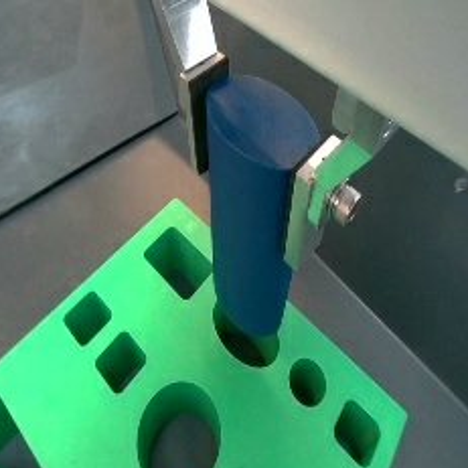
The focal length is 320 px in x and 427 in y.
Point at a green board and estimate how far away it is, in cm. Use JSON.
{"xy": [144, 341], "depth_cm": 22.7}
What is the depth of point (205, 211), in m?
0.36
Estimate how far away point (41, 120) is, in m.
0.35
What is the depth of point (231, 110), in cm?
13.4
